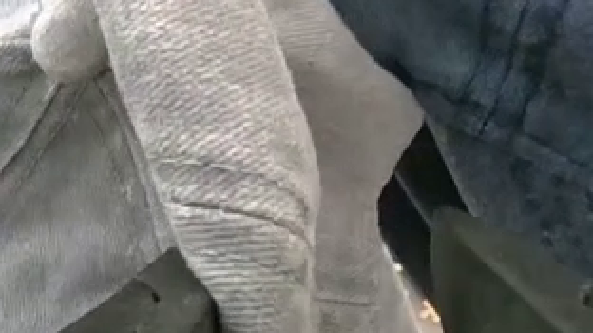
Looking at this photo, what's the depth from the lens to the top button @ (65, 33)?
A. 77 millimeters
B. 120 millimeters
B.
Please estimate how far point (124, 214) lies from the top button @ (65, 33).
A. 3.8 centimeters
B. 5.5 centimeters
A.
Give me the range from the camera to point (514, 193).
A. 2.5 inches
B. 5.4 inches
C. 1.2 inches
B.
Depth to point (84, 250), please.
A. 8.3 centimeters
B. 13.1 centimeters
B.
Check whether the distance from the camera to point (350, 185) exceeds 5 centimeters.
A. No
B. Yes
B.
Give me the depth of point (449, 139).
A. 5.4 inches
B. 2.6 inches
A.
